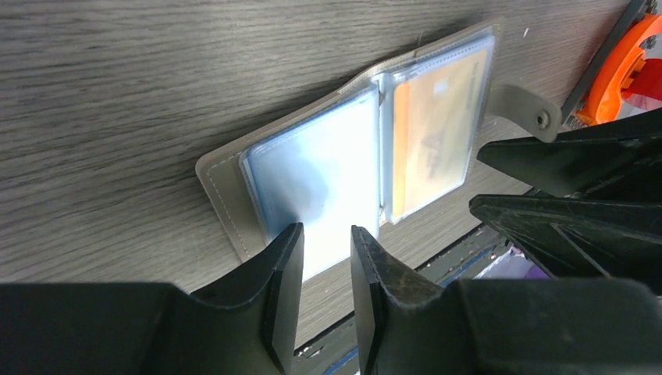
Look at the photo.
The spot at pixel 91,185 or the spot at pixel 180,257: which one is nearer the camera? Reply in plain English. Of the spot at pixel 91,185 and the spot at pixel 180,257, the camera is closer to the spot at pixel 91,185.
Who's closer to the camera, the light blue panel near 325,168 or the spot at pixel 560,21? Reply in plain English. Of the light blue panel near 325,168 and the spot at pixel 560,21, the lower depth value goes to the light blue panel near 325,168.
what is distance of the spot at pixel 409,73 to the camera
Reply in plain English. From the lens, the spot at pixel 409,73 is about 5.6 inches away.
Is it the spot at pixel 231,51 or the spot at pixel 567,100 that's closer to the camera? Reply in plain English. Out of the spot at pixel 231,51 and the spot at pixel 567,100, closest to the camera is the spot at pixel 231,51.
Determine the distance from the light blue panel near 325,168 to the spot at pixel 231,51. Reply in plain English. The Euclidean distance from the light blue panel near 325,168 to the spot at pixel 231,51 measures 2.3 inches.
